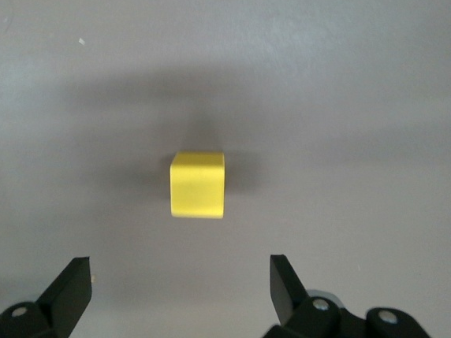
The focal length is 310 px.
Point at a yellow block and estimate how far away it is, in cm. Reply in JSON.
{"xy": [197, 172], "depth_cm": 27.7}
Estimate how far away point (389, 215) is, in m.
0.324
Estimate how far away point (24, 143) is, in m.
0.335
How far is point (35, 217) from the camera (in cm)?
35.8
